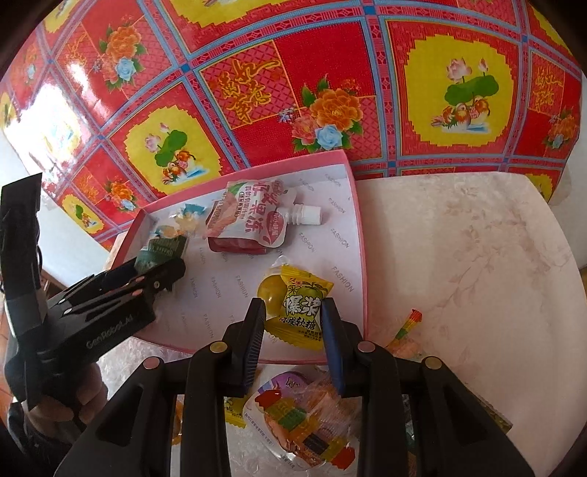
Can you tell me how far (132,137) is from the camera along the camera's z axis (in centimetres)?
18.0

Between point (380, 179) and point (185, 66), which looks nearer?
point (185, 66)

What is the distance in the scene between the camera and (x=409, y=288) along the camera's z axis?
0.136 meters

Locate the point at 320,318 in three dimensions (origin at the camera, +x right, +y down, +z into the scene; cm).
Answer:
(1.4, 3.8, 11.3)

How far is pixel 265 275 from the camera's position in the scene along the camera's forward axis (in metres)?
0.174

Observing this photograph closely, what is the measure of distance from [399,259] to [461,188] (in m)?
0.103

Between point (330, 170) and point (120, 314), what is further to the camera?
point (330, 170)

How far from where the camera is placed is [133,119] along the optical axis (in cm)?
16.2

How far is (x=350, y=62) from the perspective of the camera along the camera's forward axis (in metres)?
0.123

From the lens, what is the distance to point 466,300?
11.5cm

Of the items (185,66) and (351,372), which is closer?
(351,372)

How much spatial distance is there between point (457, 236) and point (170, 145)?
0.281 metres

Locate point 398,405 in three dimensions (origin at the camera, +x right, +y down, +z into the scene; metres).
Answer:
(0.030, 0.045, 0.047)

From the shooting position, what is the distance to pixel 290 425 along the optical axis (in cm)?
7.4

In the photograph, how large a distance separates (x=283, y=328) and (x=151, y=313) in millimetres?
80

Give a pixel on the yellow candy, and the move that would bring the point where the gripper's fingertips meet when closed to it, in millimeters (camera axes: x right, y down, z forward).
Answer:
(297, 308), offset (1, -4, -13)

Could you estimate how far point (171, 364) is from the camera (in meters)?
0.068

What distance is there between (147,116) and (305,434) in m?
0.273
